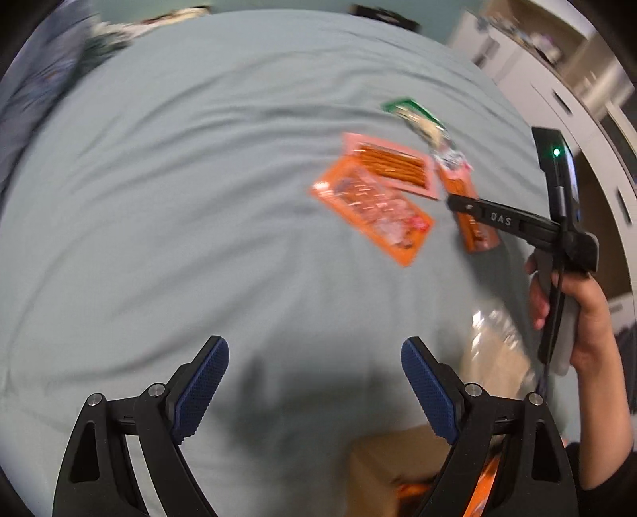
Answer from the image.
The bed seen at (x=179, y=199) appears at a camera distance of 0.189 metres.
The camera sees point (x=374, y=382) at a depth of 0.172 metres.
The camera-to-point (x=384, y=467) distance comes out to 0.143 metres.
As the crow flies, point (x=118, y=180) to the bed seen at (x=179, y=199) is 0.093 metres.
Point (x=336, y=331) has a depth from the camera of 0.180 metres.
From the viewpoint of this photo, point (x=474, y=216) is 0.189 metres away.
